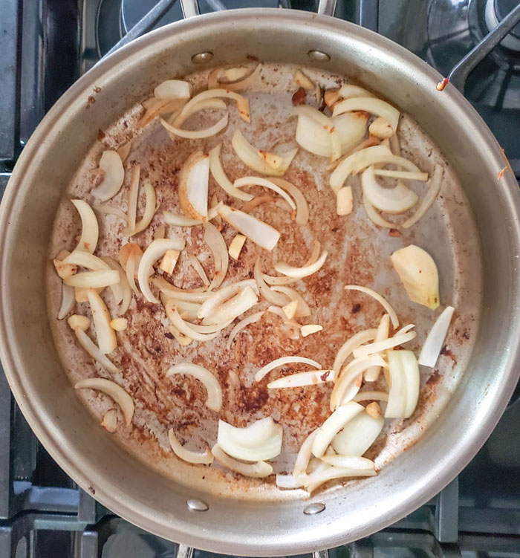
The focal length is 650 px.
Q1. The white onion slice located at column 195, row 186, length end to end, in inches?
A1. 1.8

Q2. In the real world, how wide is the caramelized onion slice located at column 111, row 394, in inches?
A2. 0.4

Q3. Does the width of the white onion slice located at column 195, row 186 exceed 0.34in? (Y/N)
A3. Y

Q4. Depth to the caramelized onion slice located at column 111, row 394, please. Use inches.
A4. 17.5

Q5. Work out how far the white onion slice located at column 195, row 186 is from the camera's viewpoint. Use inches.
A5. 17.3

